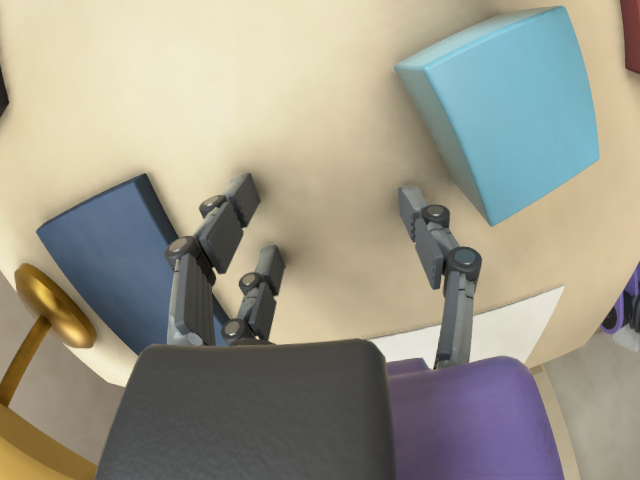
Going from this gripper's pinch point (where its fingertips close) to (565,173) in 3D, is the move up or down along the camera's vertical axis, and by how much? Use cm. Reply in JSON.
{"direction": "up", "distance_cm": 2.4}

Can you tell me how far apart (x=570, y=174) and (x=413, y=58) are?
0.311ft

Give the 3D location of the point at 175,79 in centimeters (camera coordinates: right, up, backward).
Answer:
(-8.1, 9.0, -11.8)

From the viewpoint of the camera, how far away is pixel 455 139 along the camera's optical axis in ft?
0.303

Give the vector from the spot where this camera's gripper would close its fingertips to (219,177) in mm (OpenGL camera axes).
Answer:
(-69, 31, -1)

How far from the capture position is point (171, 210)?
0.169 meters

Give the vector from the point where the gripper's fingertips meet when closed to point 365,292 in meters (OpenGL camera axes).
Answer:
(0.028, -0.049, -0.055)

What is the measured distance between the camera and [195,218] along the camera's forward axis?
0.173m

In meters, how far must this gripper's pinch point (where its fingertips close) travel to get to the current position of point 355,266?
0.050

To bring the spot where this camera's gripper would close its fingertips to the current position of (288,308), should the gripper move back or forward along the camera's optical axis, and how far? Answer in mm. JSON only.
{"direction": "forward", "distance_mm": 70}

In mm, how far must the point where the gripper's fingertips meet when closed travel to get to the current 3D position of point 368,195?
29

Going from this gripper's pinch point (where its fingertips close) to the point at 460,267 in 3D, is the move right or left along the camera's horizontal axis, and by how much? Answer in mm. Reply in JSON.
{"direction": "right", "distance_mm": 46}

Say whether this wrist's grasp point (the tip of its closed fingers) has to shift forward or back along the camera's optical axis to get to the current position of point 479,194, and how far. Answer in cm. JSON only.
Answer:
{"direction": "back", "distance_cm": 5.1}

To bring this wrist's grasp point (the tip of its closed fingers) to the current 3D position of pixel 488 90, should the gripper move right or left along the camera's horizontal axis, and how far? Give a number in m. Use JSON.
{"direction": "right", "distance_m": 0.054}

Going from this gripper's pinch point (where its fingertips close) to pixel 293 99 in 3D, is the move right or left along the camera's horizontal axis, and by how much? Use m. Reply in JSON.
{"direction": "left", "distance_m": 0.021}

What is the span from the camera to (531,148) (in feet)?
0.282

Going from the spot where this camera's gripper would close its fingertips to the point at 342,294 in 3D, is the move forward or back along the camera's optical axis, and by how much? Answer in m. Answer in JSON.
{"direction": "forward", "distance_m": 0.057}

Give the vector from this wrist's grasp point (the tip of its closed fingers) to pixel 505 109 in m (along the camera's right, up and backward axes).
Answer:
(0.064, 0.043, 0.075)

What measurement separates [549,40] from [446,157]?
0.083 metres
